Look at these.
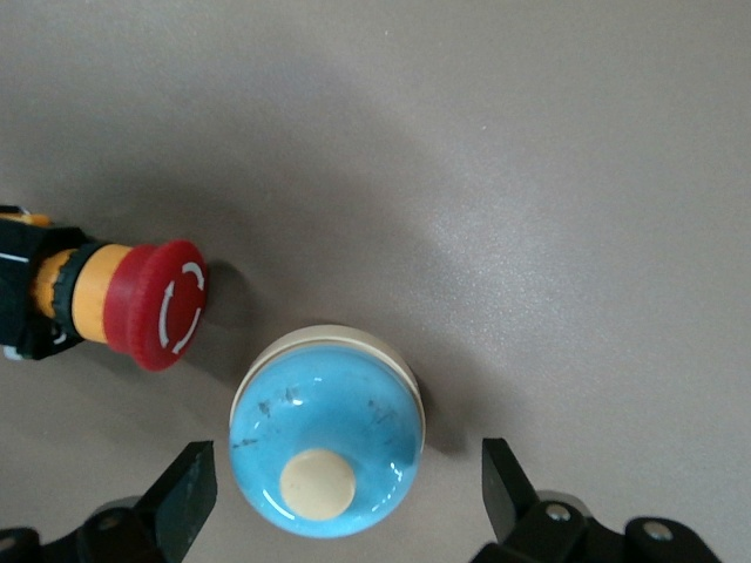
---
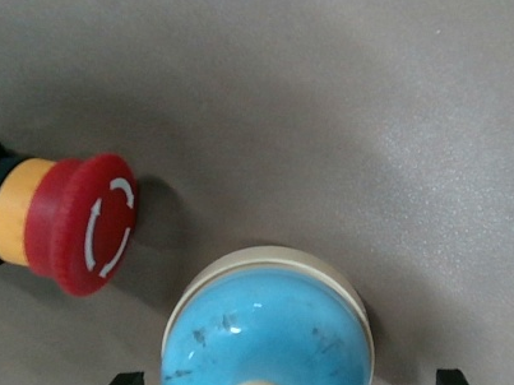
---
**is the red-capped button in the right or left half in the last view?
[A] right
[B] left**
B

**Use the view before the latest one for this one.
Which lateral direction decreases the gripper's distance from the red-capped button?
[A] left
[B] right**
A

